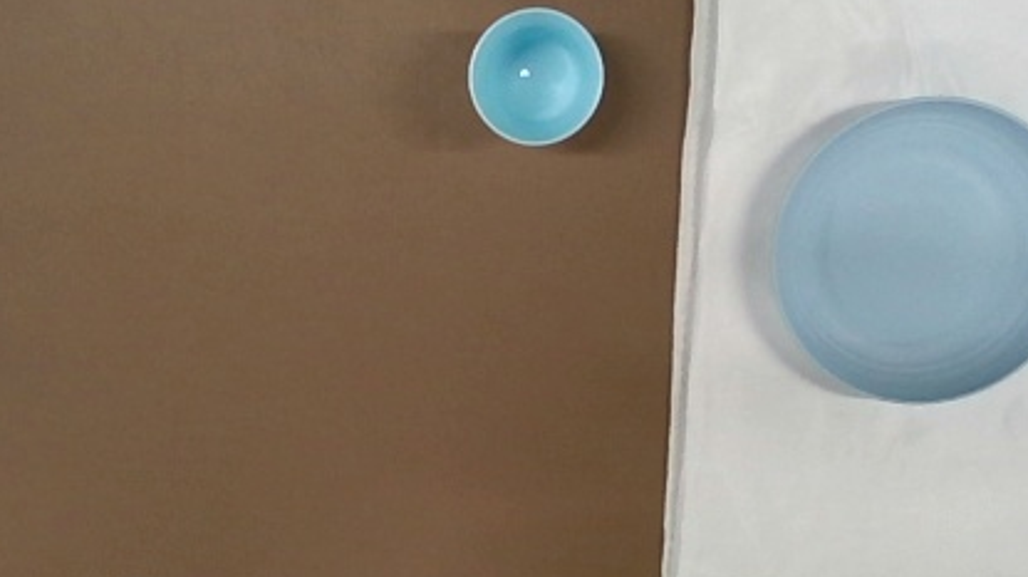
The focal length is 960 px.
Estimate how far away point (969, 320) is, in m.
0.628
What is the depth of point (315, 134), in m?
0.628
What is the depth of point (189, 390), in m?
0.650
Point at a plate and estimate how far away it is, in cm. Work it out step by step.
Location: (930, 248)
Edge pixels: (930, 100), (930, 399)
Size in pixels = 399 − 100 = 299 px
Real size ≈ 19.4 cm
Distance = focal length × real size / size in pixels = 960 × 19.4 / 299 = 62.3 cm
